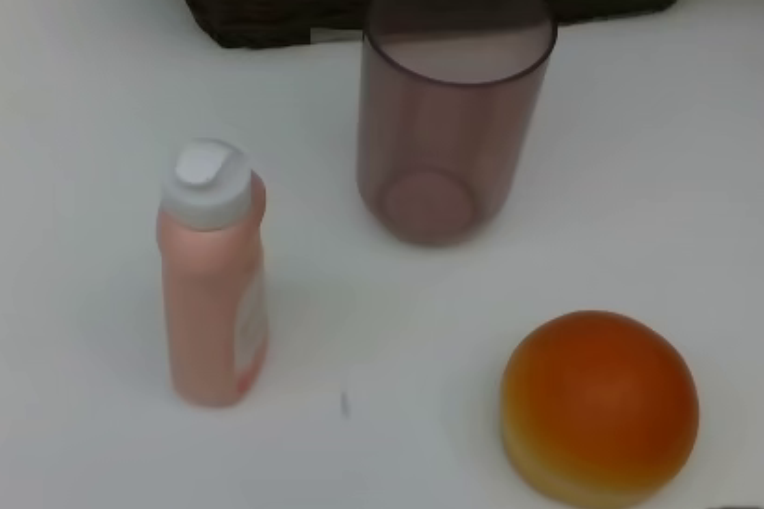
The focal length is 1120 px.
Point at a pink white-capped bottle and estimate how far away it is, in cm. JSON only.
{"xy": [210, 281], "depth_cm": 35.2}
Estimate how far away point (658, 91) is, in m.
0.52
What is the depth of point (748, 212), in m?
0.48
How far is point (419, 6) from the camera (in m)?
0.41
